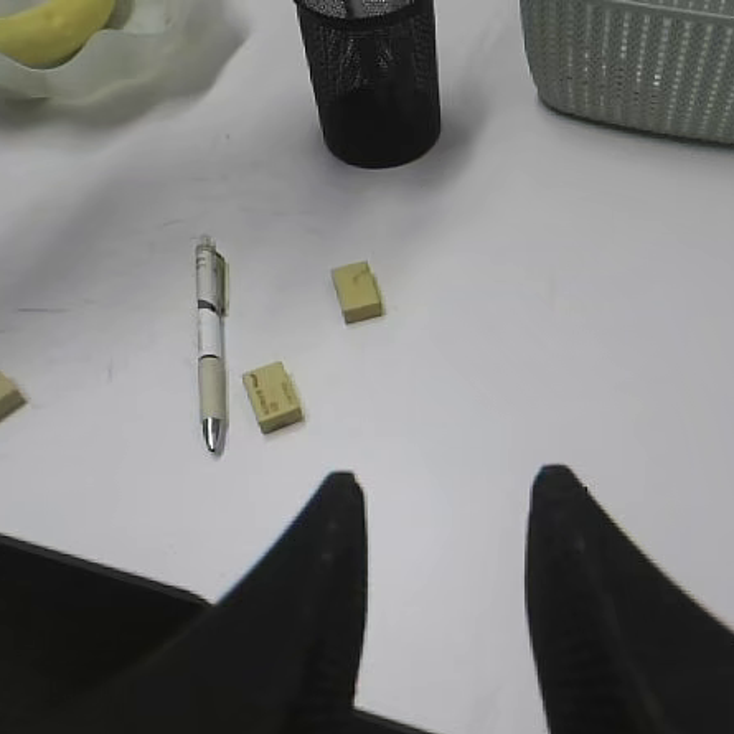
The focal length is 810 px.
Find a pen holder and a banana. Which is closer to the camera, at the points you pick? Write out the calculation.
Pen holder: at (371, 48), depth ≈ 43.8 cm
Banana: at (45, 33), depth ≈ 52.5 cm
Compare the depths: 43.8 < 52.5
Closer to the camera: pen holder
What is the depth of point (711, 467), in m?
0.361
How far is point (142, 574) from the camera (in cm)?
34.5
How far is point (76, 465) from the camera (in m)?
0.379
